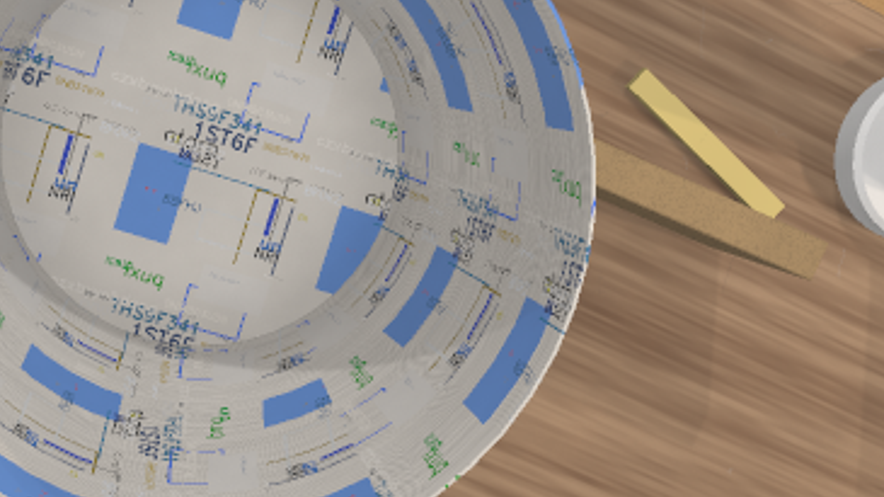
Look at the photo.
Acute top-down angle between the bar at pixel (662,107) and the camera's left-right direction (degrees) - 43°
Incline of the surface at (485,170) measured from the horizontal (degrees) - 83°
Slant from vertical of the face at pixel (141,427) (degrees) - 7°
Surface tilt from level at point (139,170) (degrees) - 0°
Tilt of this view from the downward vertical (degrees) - 15°
